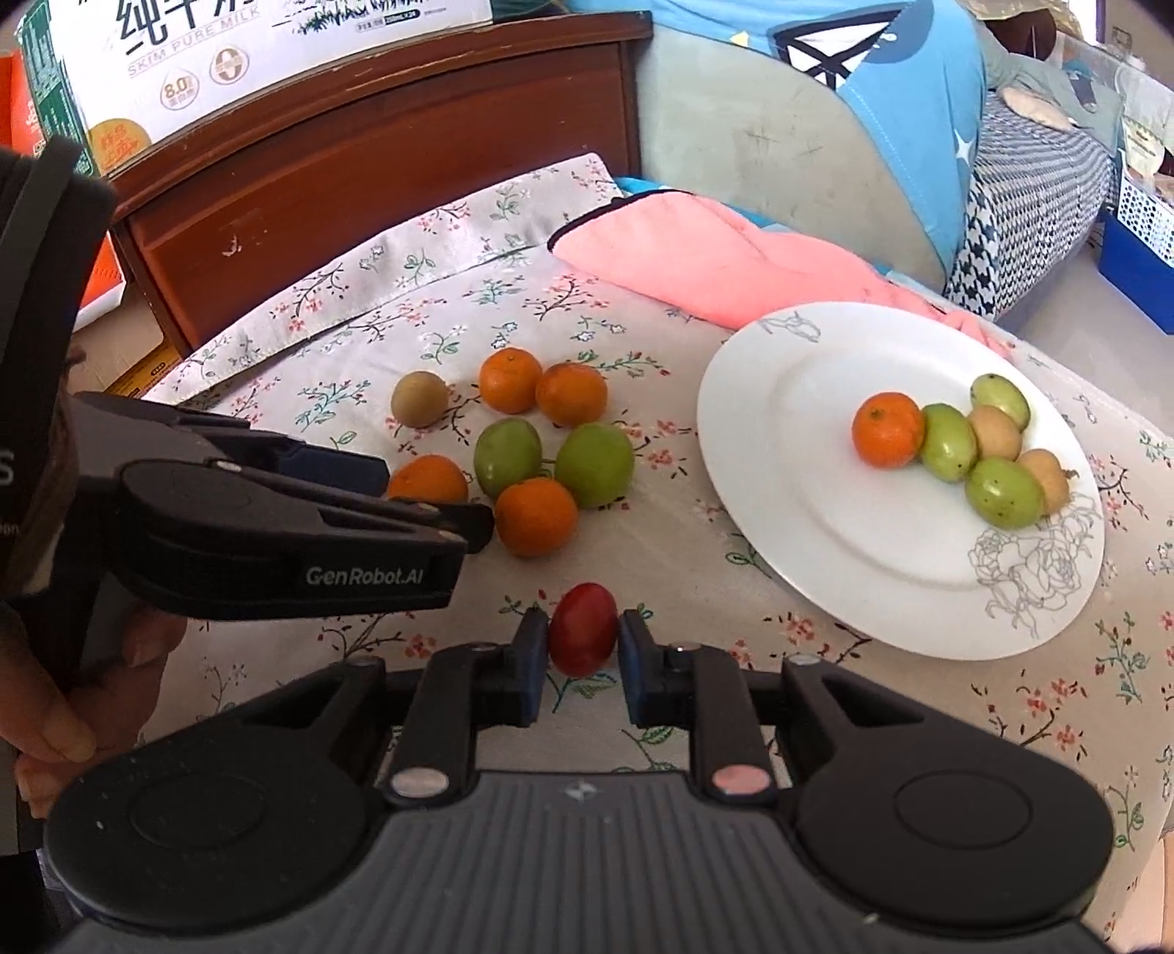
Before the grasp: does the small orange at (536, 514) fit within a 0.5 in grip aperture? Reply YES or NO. NO
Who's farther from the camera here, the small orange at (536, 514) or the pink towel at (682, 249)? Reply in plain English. Of the small orange at (536, 514) and the pink towel at (682, 249), the more distant from the viewpoint is the pink towel.
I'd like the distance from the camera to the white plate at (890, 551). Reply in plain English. The white plate at (890, 551) appears at a camera distance of 18.2 cm.
